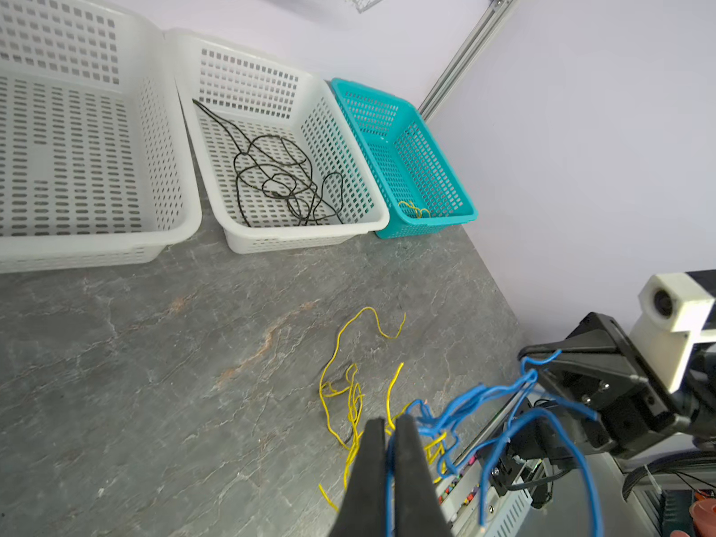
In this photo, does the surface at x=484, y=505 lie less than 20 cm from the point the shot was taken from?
no
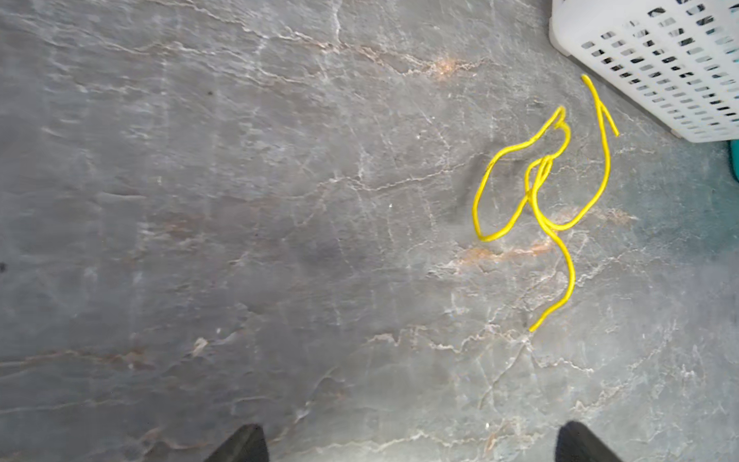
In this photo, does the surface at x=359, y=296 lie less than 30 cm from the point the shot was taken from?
yes
